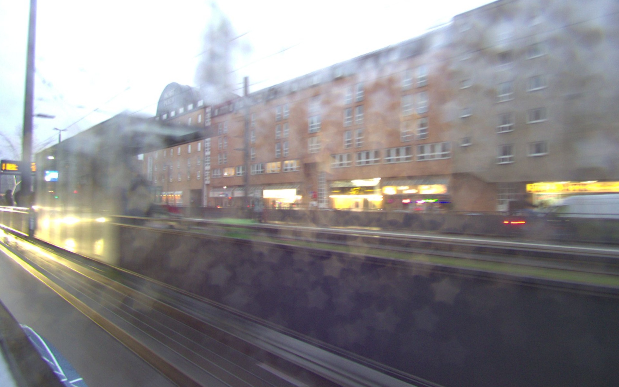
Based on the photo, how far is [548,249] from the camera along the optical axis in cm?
943

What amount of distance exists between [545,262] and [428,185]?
24358mm

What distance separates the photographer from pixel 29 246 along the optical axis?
9.18 metres

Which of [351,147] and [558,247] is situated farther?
[351,147]

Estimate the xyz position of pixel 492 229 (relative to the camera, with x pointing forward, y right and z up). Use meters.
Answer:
(11.70, 6.82, -1.31)

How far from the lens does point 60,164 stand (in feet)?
26.8

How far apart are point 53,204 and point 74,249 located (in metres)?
2.47

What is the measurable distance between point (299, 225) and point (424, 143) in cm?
2190

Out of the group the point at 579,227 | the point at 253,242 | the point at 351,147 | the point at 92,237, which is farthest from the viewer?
the point at 351,147

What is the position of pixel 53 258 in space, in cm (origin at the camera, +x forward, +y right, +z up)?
(741, -580, -149)

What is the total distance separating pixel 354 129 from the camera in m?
39.7

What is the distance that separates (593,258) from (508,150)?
2650 cm

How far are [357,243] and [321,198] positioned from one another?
32518 millimetres

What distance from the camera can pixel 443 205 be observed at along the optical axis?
3912cm

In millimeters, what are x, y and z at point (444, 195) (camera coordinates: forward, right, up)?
(32003, 13899, -327)

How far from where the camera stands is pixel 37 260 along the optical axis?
7.55 meters

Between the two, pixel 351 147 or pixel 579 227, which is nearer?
pixel 579 227

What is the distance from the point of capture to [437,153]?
3301 centimetres

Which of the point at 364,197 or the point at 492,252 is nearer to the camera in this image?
the point at 492,252

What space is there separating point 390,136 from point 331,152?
8.36 m

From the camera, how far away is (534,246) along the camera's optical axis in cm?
980

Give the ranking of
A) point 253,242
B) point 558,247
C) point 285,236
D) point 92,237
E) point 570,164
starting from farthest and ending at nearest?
point 570,164
point 285,236
point 253,242
point 558,247
point 92,237

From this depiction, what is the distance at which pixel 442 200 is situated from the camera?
33.3m
